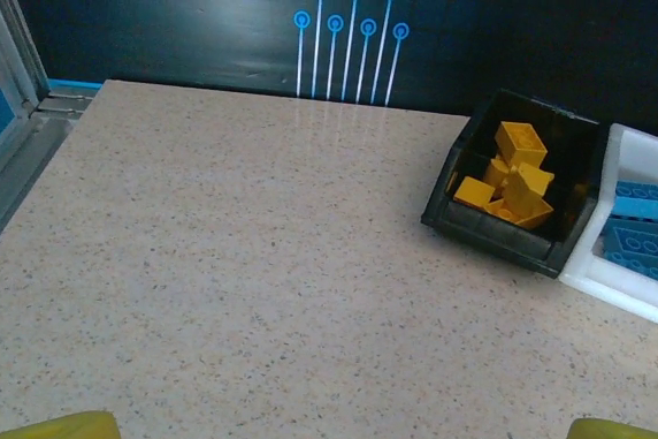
is the black rectangular plastic bin thinner than 7 cm across
[a] No
[b] Yes
=> a
i need the depth for the yellow brick near 517,138
[a] 44 cm
[b] 13 cm
[c] 79 cm
[d] 24 cm
=> a
